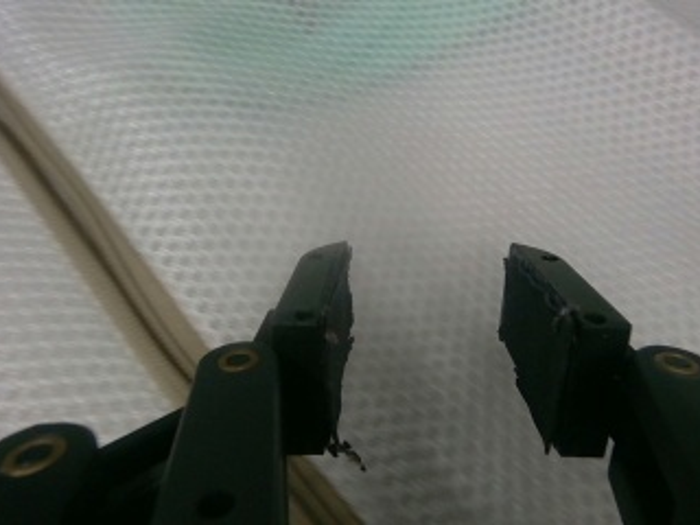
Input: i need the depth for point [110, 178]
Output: Looks like 14.6 cm.
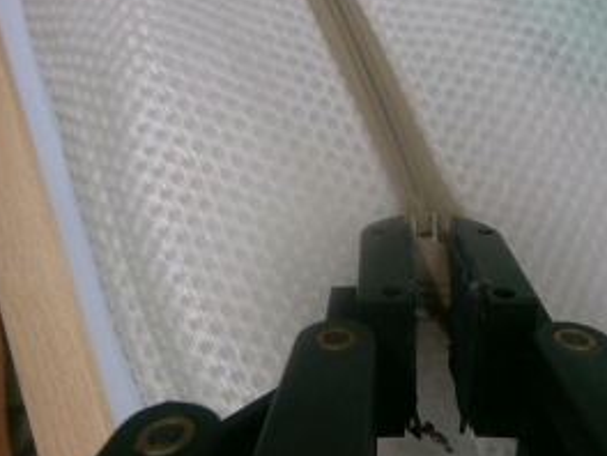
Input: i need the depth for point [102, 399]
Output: Looks like 13.3 cm.
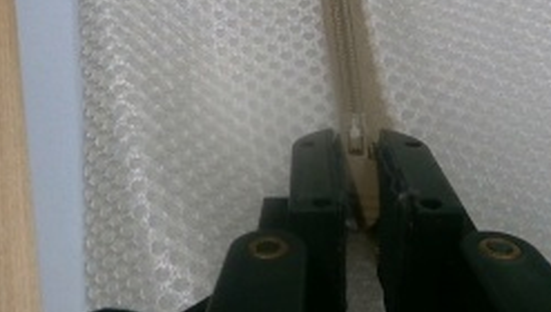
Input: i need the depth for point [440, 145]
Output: Looks like 11.3 cm.
